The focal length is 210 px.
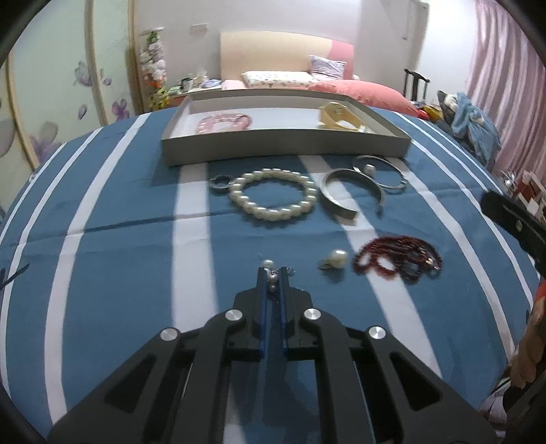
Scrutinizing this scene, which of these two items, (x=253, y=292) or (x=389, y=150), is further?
(x=389, y=150)

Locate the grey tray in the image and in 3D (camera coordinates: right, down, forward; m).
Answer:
(287, 150), at (0.016, -0.079, 0.221)

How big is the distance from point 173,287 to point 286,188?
126 mm

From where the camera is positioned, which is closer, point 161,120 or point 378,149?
point 378,149

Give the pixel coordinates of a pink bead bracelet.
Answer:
[224,122]

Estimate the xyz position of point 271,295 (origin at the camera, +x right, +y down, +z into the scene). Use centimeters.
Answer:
(-0.1, 4.4, 12.1)

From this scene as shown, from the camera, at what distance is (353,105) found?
0.353m

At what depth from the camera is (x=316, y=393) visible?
8.3cm

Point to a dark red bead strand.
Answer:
(398, 260)

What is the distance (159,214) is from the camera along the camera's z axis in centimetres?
15.9

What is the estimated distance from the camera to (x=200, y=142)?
0.629 ft

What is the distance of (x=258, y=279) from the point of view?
0.349 ft

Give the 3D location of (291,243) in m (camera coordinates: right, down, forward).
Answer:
(0.014, 0.014, 0.149)

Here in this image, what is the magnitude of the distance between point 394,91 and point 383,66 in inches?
56.51

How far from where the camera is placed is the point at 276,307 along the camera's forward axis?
4.61 inches

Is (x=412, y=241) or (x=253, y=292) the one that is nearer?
(x=253, y=292)

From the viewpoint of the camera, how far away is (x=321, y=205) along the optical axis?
0.176 meters

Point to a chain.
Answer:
(272, 278)

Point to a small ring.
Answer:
(221,183)

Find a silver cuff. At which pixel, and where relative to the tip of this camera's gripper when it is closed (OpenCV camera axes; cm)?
(334, 205), offset (5.2, -4.9, 3.8)

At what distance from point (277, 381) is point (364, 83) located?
5.166 ft

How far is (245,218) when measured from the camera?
6.35 inches

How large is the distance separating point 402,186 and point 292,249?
16.0 centimetres
